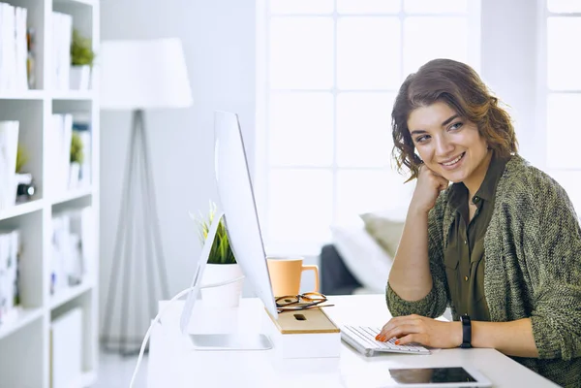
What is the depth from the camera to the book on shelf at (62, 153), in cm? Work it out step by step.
Opposite edges: (61, 113), (58, 192)
Real size across the line of sight ≈ 34.5 cm
Size in pixels = √((61 − 58)² + (192 − 113)²) = 79 px
Focal length ≈ 760 px
Depth = focal length × real size ÷ size in pixels = 760 × 34.5 ÷ 79 = 331.9 cm
